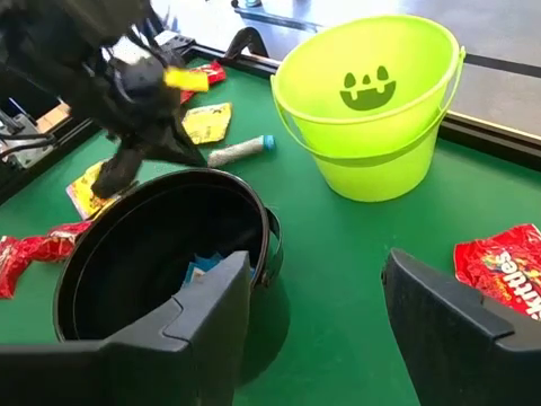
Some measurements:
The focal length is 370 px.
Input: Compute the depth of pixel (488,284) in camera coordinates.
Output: Around 26.4cm.
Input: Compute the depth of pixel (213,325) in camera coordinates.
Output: Around 6.7cm.
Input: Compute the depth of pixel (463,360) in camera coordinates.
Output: Around 6.4cm.
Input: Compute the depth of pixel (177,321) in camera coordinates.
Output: Around 6.3cm.
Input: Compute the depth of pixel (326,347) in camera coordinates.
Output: Around 27.9cm.
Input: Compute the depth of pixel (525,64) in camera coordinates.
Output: Around 159.3cm.
